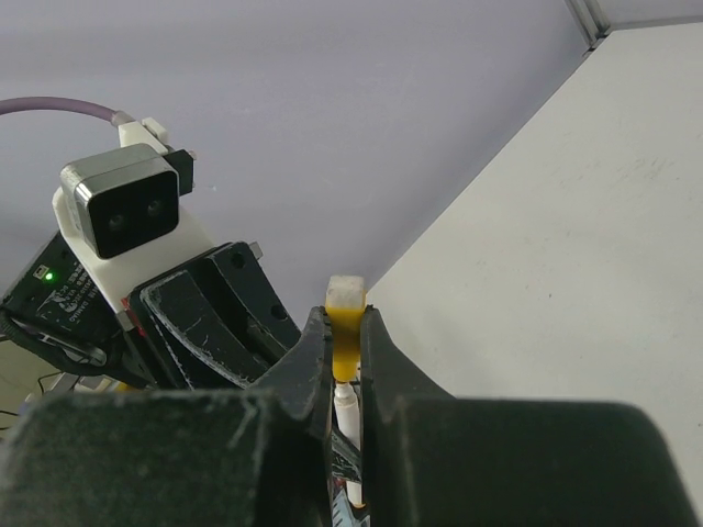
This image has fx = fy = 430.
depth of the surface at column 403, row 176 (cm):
79.1
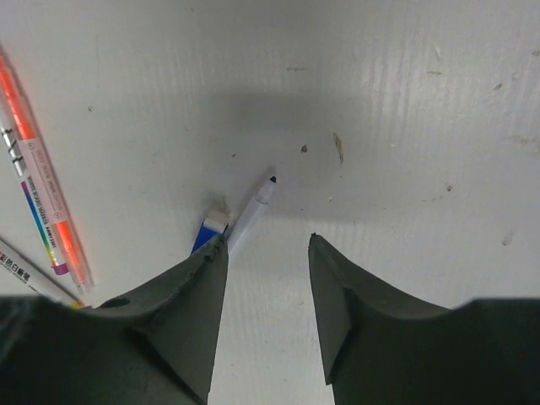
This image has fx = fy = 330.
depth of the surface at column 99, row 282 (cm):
21.0
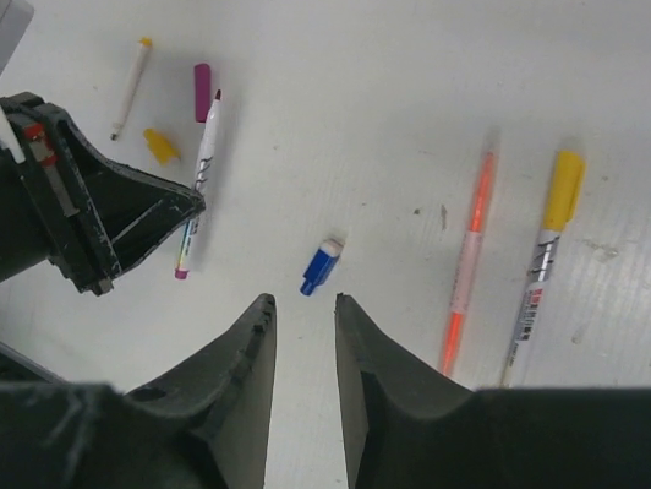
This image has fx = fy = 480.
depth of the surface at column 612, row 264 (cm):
25.3
